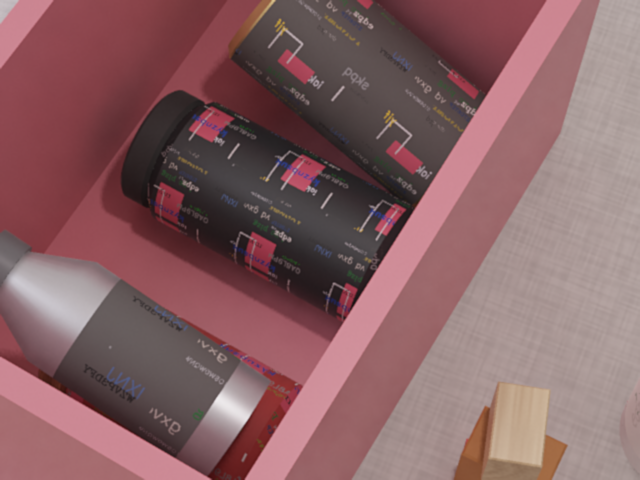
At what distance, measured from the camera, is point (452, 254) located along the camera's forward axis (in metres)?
0.733

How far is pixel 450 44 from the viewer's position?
838mm

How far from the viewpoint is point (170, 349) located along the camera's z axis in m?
0.692

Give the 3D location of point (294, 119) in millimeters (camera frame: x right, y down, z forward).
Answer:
(-13, -62, 874)

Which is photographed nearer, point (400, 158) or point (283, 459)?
point (283, 459)

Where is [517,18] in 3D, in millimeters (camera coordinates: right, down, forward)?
(91, -102, 788)

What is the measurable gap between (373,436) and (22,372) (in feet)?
0.691

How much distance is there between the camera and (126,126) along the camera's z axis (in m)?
0.858

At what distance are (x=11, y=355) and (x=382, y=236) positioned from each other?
0.190 metres

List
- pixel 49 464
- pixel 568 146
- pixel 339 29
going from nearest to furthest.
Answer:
pixel 49 464, pixel 339 29, pixel 568 146

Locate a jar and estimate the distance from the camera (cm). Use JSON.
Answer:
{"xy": [262, 201], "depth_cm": 78.6}

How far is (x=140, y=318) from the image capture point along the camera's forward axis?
0.694 metres

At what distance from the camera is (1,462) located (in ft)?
2.450

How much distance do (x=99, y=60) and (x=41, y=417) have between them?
0.213 metres

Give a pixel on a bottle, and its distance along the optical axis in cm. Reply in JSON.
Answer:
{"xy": [126, 354], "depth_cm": 68.7}

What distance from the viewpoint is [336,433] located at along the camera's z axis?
2.239 feet

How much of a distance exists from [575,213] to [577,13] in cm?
16.2

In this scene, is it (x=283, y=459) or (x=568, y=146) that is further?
(x=568, y=146)

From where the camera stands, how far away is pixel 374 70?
79.5 cm
